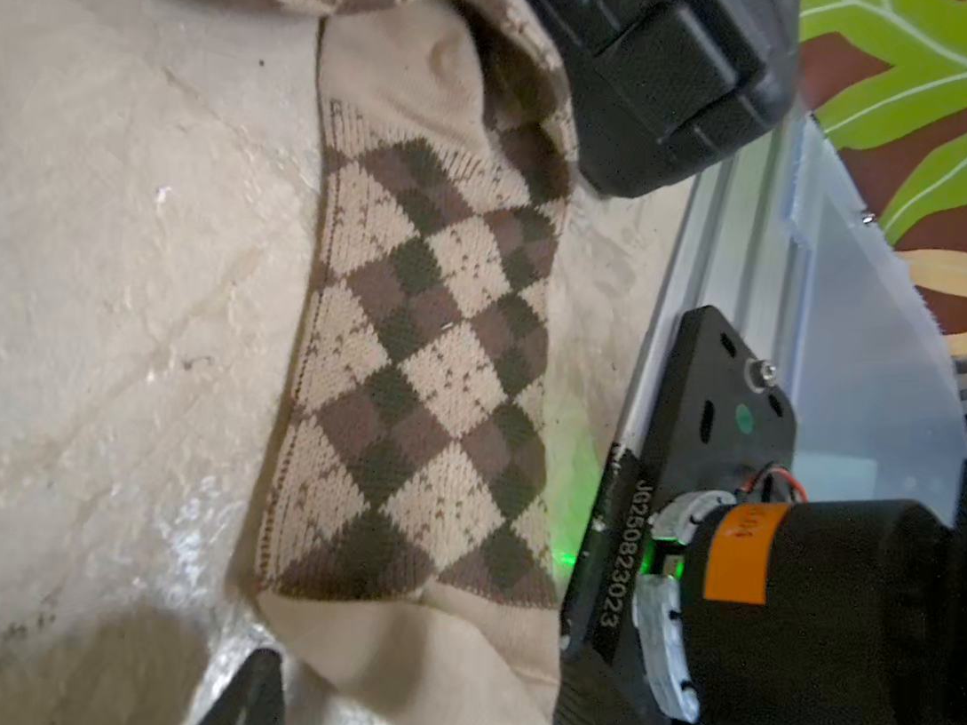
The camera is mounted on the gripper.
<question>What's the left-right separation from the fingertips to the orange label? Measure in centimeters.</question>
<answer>Right by 7.5 cm</answer>
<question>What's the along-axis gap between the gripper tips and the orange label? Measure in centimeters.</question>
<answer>4.5 cm</answer>
